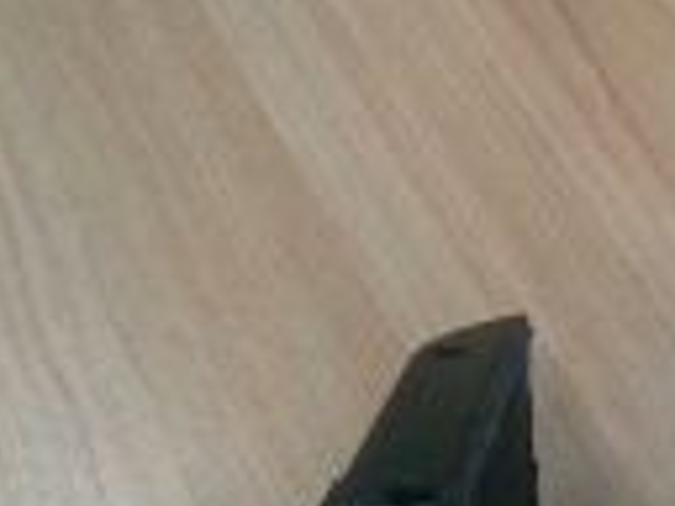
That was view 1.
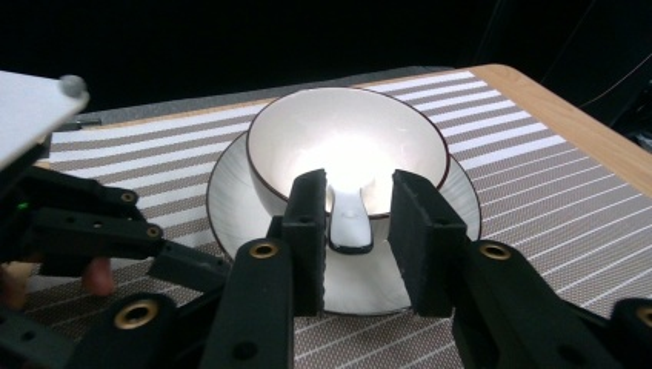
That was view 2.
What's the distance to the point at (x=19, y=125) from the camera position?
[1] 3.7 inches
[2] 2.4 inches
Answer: 1
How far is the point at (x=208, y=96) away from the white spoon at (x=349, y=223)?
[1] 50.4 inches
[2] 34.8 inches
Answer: 1
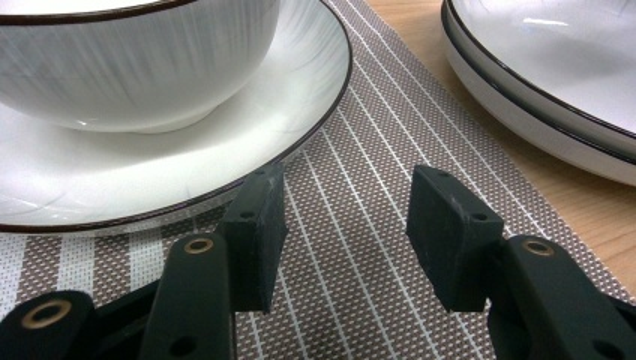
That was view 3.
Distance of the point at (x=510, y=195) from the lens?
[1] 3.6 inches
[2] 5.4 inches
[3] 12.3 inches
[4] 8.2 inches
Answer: 2
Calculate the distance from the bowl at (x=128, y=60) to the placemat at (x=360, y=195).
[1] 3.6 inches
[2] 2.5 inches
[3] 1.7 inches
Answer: 1
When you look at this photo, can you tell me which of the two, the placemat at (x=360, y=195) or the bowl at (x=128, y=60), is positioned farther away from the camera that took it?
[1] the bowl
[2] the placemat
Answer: 2
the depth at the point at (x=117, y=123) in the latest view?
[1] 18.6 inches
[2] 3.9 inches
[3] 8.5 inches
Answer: 2
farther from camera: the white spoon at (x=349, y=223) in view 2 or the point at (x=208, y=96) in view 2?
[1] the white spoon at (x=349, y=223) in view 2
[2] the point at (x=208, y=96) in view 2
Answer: 2
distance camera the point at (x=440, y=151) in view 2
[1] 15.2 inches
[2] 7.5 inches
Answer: 2
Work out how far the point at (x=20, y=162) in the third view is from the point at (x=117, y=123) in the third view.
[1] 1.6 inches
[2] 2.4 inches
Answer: 2
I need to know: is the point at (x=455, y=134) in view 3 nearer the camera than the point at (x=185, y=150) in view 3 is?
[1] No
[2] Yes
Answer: 1
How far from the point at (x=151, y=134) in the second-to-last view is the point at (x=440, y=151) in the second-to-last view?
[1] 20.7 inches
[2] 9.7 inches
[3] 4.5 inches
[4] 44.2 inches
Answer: 2
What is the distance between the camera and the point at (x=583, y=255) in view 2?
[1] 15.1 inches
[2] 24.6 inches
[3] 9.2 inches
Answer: 3
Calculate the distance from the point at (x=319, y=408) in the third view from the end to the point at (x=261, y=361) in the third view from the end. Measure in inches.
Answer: 0.4 inches
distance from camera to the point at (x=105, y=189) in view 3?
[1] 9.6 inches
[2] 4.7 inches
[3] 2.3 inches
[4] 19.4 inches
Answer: 2
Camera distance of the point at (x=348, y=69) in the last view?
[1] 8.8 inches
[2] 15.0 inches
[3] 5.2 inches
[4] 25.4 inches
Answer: 3
